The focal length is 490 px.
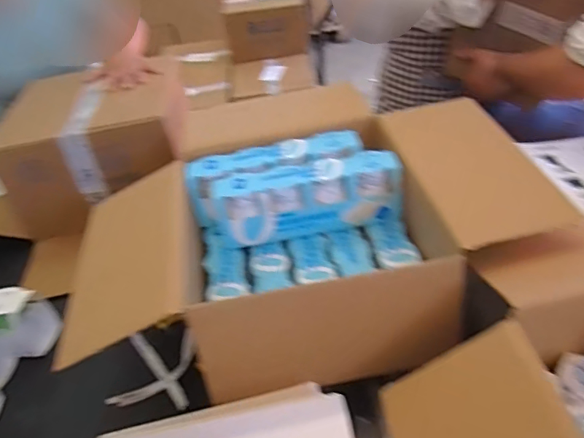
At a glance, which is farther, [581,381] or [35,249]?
[35,249]

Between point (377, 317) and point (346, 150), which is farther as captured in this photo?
point (346, 150)

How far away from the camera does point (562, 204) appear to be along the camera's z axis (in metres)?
0.602

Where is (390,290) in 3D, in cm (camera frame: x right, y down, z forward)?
(11.4, 8.3, 56.7)

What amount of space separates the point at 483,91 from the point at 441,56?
0.165m

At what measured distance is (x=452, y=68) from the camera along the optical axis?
3.305 feet

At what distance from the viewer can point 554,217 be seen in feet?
1.946

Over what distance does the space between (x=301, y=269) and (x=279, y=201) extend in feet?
0.335

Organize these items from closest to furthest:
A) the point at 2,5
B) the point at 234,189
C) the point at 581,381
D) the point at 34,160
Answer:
the point at 581,381
the point at 234,189
the point at 34,160
the point at 2,5

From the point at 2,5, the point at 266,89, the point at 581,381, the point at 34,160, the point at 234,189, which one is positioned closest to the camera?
the point at 581,381

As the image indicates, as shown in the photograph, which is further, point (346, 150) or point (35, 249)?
point (35, 249)

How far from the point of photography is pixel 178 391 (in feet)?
2.312

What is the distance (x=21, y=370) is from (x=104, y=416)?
190mm

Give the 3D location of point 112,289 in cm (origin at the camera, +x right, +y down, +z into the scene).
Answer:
(-22.4, 8.7, 62.4)

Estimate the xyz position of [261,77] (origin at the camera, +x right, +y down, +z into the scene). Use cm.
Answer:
(-11.1, -53.0, 181.1)

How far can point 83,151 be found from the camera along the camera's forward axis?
0.865 m

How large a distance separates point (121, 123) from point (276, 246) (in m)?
0.371

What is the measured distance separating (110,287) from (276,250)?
0.235 meters

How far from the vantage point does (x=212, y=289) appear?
2.247 feet

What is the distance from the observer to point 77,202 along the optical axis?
0.943 m

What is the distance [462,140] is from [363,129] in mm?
163

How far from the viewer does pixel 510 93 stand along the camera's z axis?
3.017 ft

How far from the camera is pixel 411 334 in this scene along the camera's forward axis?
1.946 feet
